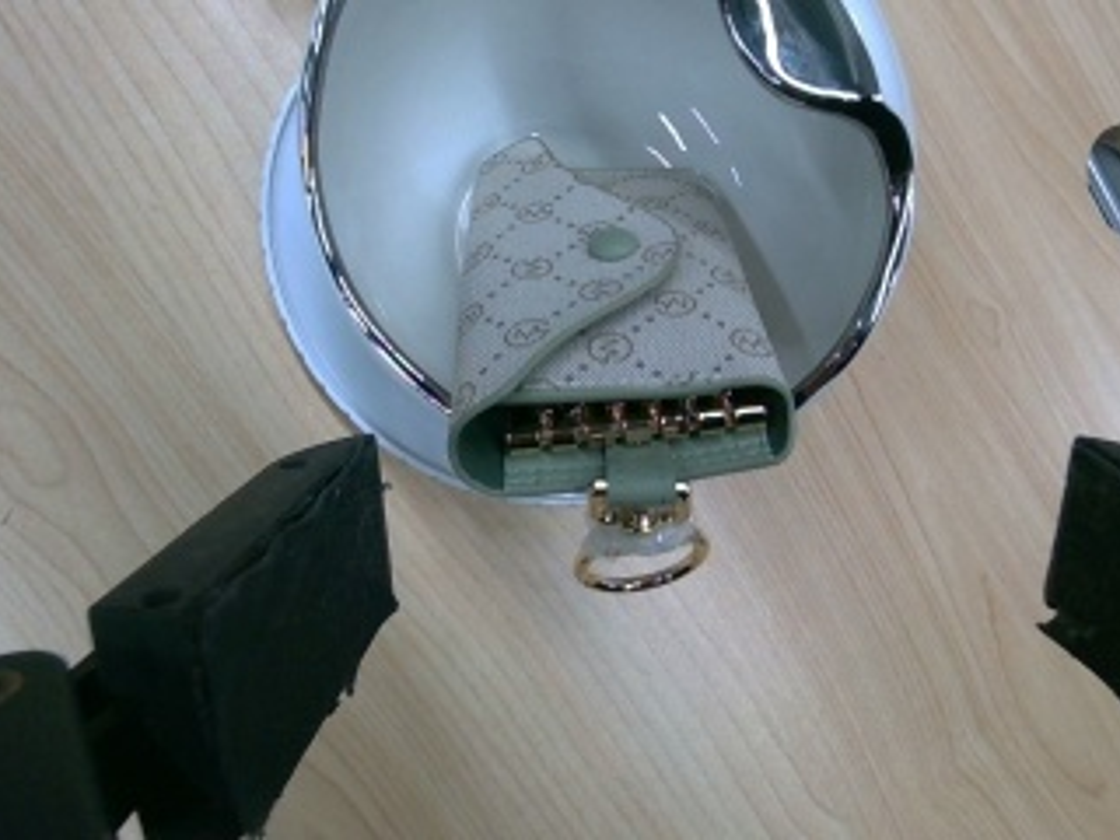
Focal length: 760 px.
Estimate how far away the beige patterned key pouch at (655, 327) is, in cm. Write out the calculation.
Physical size ≈ 5.9 cm
Opposite edges: (458, 316), (766, 334)
Apparent size = √((766 - 458)² + (334 - 316)²) = 309 px
Distance from the camera = focal length · physical size / apparent size = 760 · 5.9 / 309 = 14.5 cm
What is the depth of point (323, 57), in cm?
15.0
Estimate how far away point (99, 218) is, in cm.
20.8
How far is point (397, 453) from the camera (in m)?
0.212
